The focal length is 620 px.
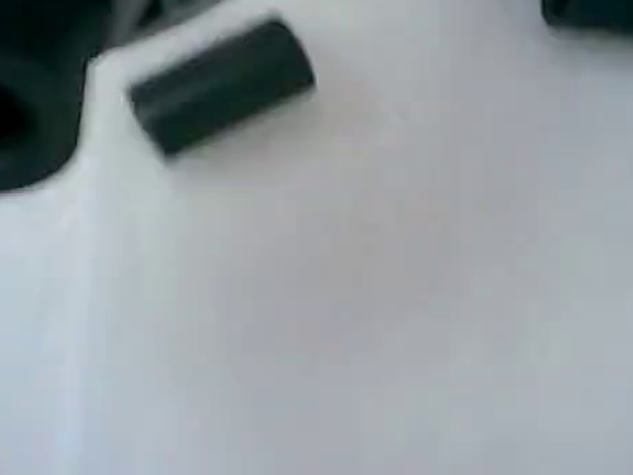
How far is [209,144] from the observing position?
0.30m

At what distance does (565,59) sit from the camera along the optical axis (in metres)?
0.30

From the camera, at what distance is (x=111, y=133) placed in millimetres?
301

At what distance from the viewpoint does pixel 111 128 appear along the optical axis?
302 mm

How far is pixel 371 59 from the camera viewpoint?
0.30 m

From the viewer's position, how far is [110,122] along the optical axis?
30.2cm

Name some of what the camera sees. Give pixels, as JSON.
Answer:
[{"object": "black sleeve", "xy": [223, 88]}]

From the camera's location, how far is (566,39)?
30.4cm

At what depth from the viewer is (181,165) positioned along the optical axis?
0.976 feet
